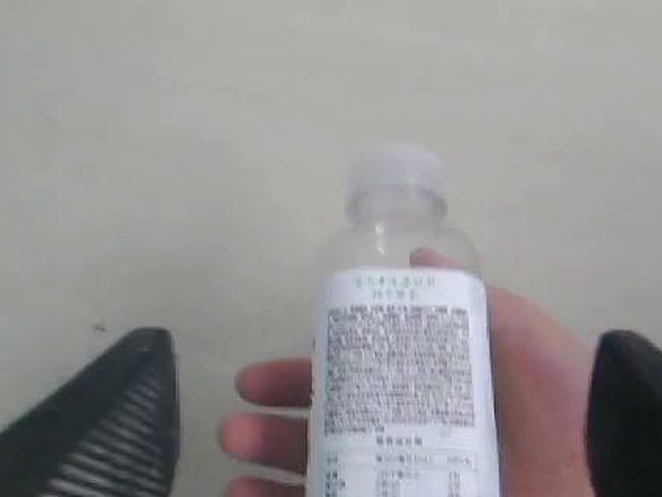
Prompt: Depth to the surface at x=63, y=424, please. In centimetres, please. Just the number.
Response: 9.1

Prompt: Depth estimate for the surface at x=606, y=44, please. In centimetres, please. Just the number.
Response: 45.5

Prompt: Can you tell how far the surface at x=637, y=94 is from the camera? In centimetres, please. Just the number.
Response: 43.9

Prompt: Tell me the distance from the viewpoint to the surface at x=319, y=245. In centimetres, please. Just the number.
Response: 43.6

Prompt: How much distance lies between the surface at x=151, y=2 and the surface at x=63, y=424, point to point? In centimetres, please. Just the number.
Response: 47.8

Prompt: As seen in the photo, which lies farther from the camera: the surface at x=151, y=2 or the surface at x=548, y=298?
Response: surface at x=151, y=2

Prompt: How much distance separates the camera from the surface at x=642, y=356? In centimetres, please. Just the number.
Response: 10.6

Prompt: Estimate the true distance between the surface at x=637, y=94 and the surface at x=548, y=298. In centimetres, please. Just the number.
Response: 13.8

